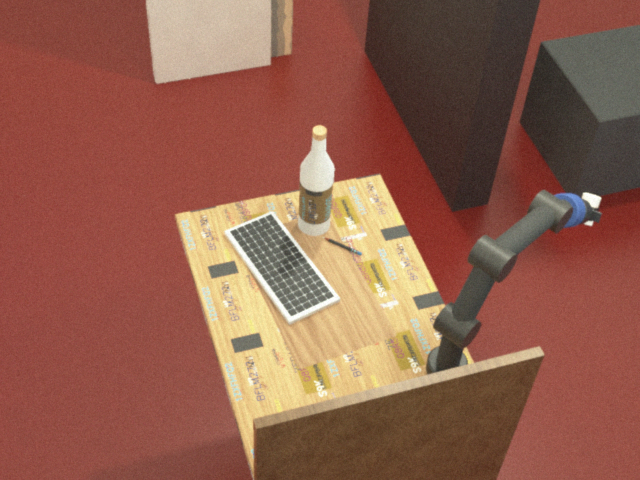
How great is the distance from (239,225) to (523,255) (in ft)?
4.167

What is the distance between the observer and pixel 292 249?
2250mm

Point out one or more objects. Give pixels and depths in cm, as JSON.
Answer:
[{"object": "bottle", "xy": [316, 187], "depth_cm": 217.9}]

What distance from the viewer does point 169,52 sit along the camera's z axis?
361.0cm

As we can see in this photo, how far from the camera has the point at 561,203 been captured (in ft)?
6.655

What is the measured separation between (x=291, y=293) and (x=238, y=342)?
166 millimetres

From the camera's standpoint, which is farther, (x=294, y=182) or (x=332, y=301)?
(x=294, y=182)

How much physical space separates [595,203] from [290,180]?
1.382 metres

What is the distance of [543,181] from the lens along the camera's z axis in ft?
11.339

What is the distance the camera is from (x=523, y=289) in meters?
3.131

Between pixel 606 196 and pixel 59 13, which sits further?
pixel 59 13

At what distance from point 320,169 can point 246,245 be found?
0.259 meters

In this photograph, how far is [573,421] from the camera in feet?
9.250

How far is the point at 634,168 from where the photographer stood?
3.358 meters

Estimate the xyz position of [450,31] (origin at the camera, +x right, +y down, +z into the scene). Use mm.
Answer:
(405, -648, 3038)

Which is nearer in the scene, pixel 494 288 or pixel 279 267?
pixel 279 267

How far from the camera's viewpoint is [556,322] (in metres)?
3.050

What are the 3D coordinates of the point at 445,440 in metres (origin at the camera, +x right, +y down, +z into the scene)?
(0.245, 0.391, 1.906)
